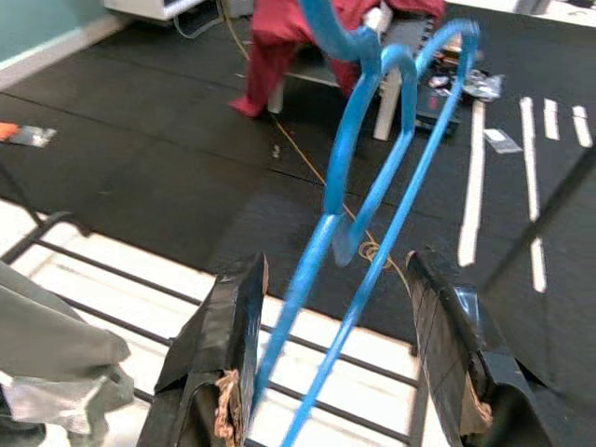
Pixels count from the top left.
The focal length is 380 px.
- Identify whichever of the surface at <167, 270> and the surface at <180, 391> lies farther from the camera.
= surface at <167, 270>
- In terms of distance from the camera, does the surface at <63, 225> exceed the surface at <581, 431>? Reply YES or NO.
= YES
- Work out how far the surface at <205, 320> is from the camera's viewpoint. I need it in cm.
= 7.4
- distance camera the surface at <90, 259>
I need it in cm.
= 100.5
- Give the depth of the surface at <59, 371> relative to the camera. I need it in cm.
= 34.3
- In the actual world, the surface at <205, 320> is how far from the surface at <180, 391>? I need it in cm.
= 1.4
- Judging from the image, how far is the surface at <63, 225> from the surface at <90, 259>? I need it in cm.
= 17.8
